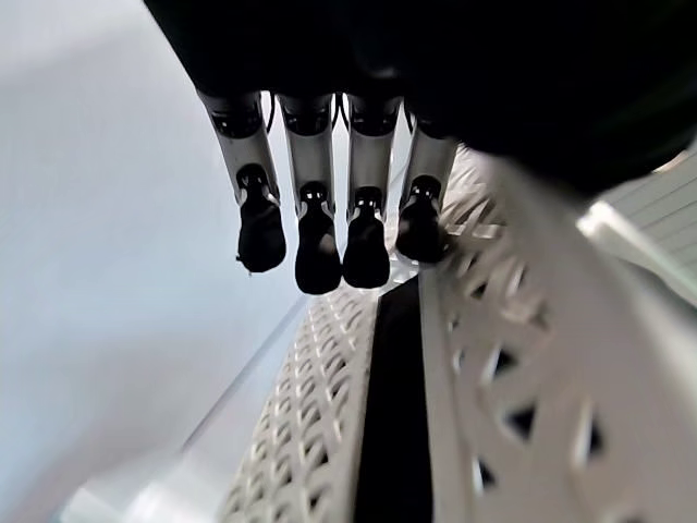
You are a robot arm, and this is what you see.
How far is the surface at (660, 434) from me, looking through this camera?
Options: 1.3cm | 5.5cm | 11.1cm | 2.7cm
5.5cm

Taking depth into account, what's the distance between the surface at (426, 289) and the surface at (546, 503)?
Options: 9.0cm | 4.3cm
4.3cm

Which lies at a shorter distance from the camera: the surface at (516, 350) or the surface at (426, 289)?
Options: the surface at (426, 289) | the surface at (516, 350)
the surface at (516, 350)

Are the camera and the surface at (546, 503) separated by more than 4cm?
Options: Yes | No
Yes

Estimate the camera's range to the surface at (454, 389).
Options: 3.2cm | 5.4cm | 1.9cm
5.4cm

